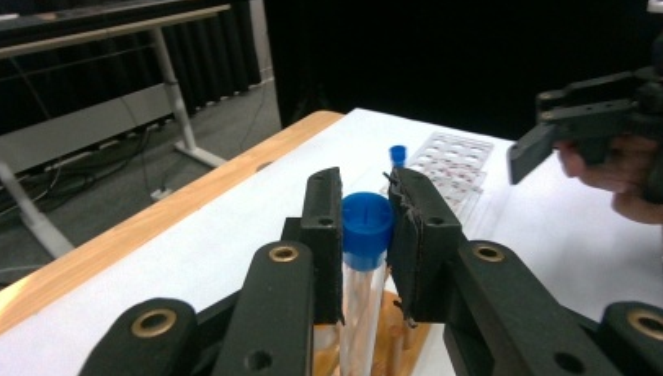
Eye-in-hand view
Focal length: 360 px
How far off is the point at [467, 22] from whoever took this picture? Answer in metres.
0.969m
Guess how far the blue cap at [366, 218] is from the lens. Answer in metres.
0.091m
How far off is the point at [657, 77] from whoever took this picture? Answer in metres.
0.208m
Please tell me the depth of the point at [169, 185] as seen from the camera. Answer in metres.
1.710m
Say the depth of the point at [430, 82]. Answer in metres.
1.137m
